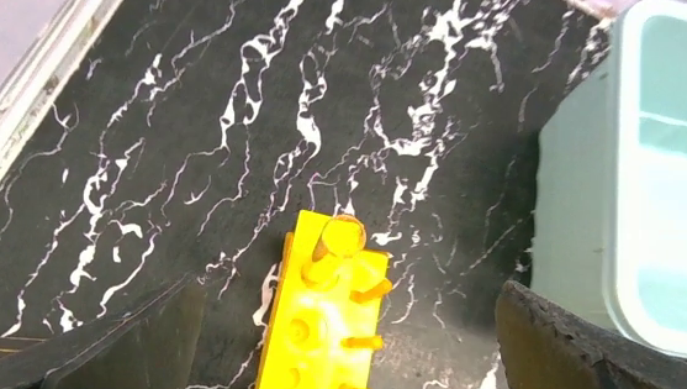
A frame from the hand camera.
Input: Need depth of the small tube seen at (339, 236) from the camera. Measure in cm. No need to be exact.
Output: Around 31 centimeters.
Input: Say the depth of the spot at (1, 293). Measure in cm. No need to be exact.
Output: Around 36 centimeters.
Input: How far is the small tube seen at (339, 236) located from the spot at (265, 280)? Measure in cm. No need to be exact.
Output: Around 10 centimeters.
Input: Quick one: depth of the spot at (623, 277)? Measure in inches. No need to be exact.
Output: Around 11 inches.
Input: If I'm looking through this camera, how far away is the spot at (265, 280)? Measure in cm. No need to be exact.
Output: Around 39 centimeters.
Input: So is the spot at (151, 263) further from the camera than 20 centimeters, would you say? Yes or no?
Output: Yes.
